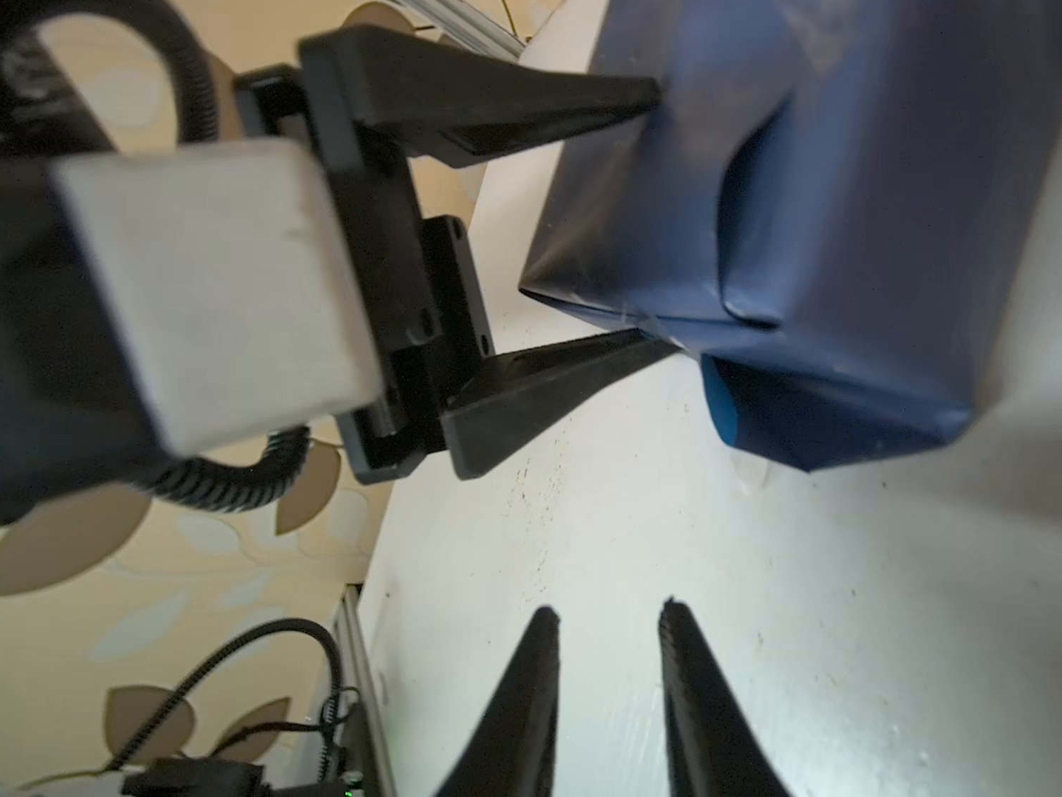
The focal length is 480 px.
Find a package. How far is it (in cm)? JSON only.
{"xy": [832, 167], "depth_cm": 7.9}
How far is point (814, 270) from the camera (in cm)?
7.9
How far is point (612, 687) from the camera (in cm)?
18.6
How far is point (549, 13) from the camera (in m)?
0.630
